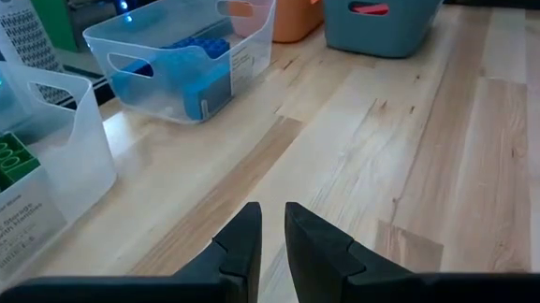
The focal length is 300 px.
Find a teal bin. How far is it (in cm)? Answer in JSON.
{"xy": [385, 35], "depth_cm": 37.6}
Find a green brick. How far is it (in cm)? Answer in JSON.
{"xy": [4, 149], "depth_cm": 25.3}
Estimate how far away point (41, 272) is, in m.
0.195
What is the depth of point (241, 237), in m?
0.077
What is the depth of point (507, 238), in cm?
17.2
